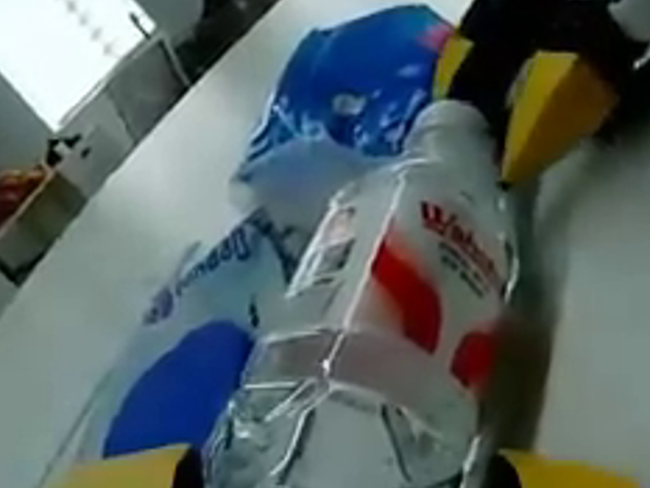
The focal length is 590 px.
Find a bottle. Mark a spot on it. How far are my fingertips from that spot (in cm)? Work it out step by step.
Where the fingertips would meet: pixel (353, 411), depth ≈ 12.4 cm
Bottle: pixel (344, 439), depth ≈ 11.1 cm
Forward = object depth − fingertip depth = 11.1 − 12.4 = -1.3 cm
Right of the fingertips ≈ -0.2 cm
Down from the fingertips ≈ 0.1 cm
Distance = √(forward² + right² + down²) = √((-1.3)² + (-0.2)² + 0.1²) = 1.3 cm
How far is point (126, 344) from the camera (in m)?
0.38
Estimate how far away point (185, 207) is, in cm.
55.4
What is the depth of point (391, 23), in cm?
33.2
